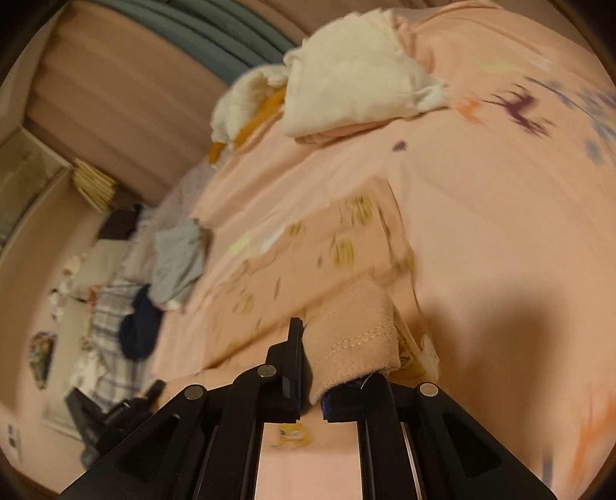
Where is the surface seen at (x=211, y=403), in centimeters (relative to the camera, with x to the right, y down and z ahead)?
(-3.2, 4.6, 6.5)

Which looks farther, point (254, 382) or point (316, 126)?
point (316, 126)

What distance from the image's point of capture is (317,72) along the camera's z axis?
12.15 inches

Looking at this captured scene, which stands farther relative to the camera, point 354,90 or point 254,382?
point 354,90

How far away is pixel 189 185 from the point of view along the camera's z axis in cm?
110.8

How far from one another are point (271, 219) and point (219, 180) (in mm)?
257

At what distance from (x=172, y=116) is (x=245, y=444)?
1.463 metres

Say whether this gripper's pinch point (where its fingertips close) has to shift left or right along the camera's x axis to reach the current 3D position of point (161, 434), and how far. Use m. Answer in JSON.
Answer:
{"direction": "left", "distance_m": 0.044}

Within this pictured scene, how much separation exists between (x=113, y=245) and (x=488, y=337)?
1.522m

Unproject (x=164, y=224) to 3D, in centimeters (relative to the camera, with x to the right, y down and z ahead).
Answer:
(-66.2, -19.1, 94.1)

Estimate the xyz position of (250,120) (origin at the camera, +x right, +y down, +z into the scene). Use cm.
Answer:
(-14.8, -37.2, 51.7)

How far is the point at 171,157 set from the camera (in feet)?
3.797

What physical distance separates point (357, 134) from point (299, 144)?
0.417 ft

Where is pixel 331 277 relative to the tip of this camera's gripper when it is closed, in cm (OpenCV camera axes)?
(2.4, -2.3, 12.4)

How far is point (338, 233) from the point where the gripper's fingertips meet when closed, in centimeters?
17.5

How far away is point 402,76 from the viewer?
0.238 metres

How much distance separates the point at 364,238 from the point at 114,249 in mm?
1370

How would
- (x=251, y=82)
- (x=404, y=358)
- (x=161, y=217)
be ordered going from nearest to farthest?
(x=404, y=358) < (x=251, y=82) < (x=161, y=217)

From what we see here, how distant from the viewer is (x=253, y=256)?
1.367 ft

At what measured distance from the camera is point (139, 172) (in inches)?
45.83

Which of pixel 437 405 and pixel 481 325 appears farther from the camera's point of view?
pixel 481 325

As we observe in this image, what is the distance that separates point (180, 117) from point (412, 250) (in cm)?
137.0

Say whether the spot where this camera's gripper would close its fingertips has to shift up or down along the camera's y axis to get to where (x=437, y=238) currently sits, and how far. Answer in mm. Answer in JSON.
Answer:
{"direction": "up", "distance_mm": 61}

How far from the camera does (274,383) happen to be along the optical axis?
0.249ft

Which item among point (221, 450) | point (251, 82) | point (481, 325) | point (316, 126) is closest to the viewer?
point (221, 450)

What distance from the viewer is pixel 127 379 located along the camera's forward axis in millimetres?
605

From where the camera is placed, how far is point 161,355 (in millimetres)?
579
